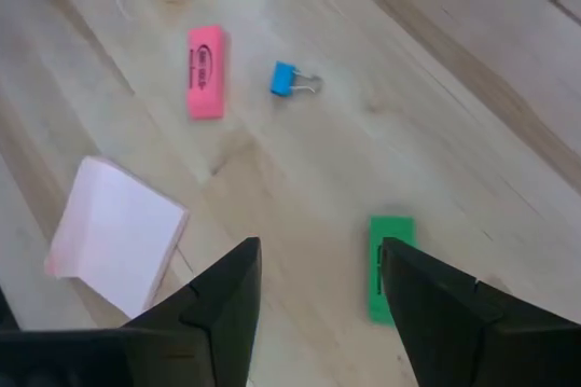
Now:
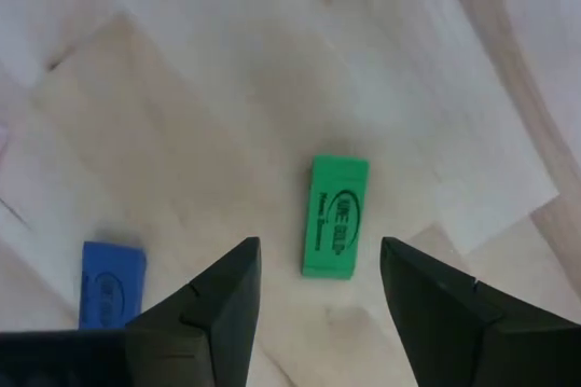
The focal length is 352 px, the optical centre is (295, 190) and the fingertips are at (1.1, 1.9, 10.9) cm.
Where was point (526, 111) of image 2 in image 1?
[562, 167]
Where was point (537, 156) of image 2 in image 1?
out of view
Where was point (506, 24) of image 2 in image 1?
[521, 103]
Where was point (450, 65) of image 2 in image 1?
[475, 140]
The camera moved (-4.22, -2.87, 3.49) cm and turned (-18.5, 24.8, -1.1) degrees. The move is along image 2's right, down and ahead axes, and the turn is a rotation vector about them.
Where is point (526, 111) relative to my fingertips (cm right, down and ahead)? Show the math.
Same point in image 1: (562, 167)
Lens distortion: small
Corrected for the turn = (562, 167) rotated by (18.5, -24.8, 1.1) degrees = (382, 64)
Parallax in x = 382 - 526 = -144 px
Pixels from centre = 382 - 295 = 87 px
Depth = (focal length * move right - pixels from centre * move ahead) / parallax = (352 * (-4.22) - 87 * 3.49) / (-144) = (-1485.44 - 303.63) / (-144) = -1789.07 / (-144) = 12.4 cm
Right of the camera = (x - centre x) * depth / focal length = (526 - 295) * 12.4 / 352 = 8.1 cm
Down from the camera = (y - centre y) * depth / focal length = (111 - 190) * 12.4 / 352 = -2.8 cm
Offset = (right, down, depth) - fingertips = (8.1, -2.8, 12.4) - (1.1, 1.9, 10.9) = (7.0, -4.7, 1.5) cm
Would closing now pinch that exact spot? no
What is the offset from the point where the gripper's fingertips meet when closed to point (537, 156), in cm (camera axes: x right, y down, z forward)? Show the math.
Same point in image 1: out of view, so can't triangulate
Estimated depth ≈ 13.0 cm
Right of the camera = (x - centre x) * depth / focal length = (537 - 295) * 13.0 / 352 = 8.9 cm
Down from the camera = (y - centre y) * depth / focal length = (156 - 190) * 13.0 / 352 = -1.3 cm
Offset = (right, down, depth) - fingertips = (8.9, -1.3, 13.0) - (1.1, 1.9, 10.9) = (7.8, -3.2, 2.1) cm
Would closing now pinch that exact spot? no
